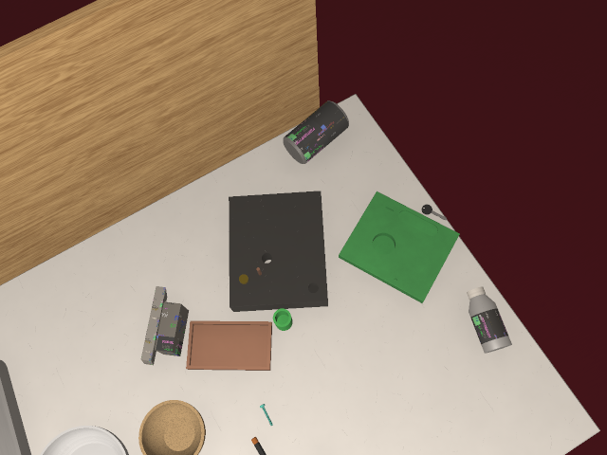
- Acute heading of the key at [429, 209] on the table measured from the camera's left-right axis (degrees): 22°
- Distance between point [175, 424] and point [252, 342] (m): 0.19 m
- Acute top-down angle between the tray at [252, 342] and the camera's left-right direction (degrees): 1°
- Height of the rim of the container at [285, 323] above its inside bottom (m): 0.03 m
